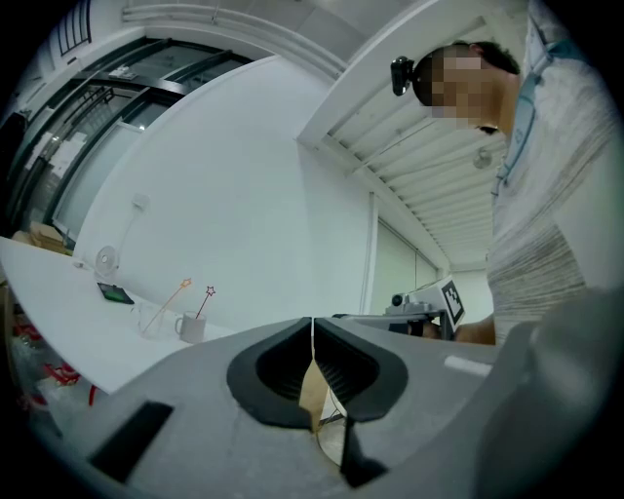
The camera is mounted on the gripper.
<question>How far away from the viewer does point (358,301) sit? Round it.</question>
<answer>I'd say 1.4 m.</answer>
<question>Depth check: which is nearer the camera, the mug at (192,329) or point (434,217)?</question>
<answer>That would be the mug at (192,329).</answer>
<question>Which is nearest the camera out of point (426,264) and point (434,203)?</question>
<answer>Point (434,203) is nearer.</answer>
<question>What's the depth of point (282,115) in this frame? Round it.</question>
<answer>About 1.3 m.</answer>
